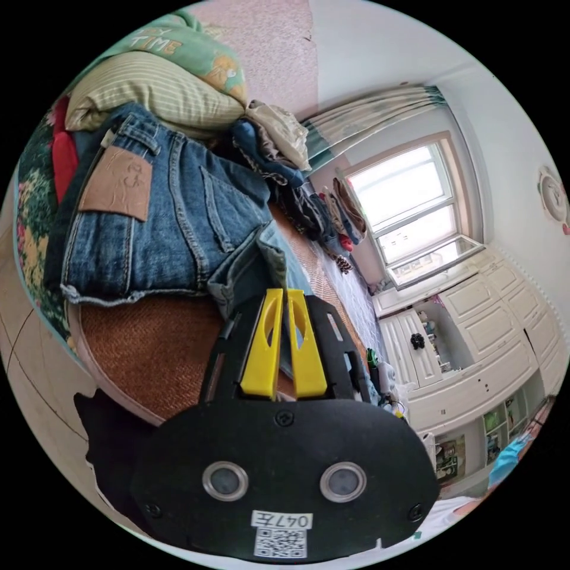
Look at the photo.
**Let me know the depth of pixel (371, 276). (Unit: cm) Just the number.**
315.0

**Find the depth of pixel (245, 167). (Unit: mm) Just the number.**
391

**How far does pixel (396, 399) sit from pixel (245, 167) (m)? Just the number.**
2.104

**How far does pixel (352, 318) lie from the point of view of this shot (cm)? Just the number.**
123.3

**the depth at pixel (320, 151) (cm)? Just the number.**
171.4

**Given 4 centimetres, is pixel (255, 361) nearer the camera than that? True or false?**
False.

